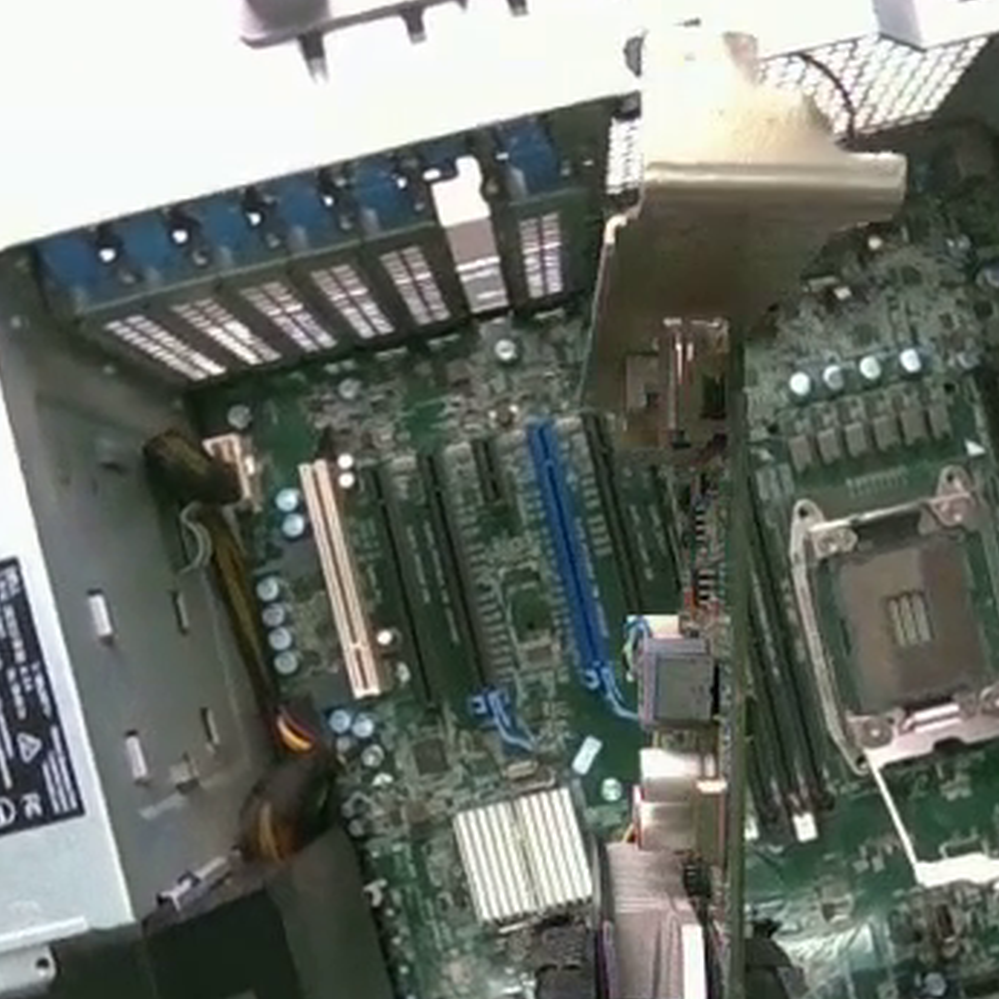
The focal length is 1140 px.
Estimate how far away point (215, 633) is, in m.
0.388
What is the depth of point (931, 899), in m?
0.420
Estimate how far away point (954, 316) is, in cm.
41.5
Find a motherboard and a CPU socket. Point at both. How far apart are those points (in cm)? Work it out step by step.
Motherboard: pixel (466, 558), depth ≈ 41.5 cm
CPU socket: pixel (910, 622), depth ≈ 41.6 cm
Difference across the image ≈ 16.4 cm
Depth difference = 41.6 - 41.5 = 0.1 cm
Straight-line distance = sqrt(difference across the image^2 + depth difference^2) = sqrt(16.4^2 + 0.1^2) = 16.4 cm
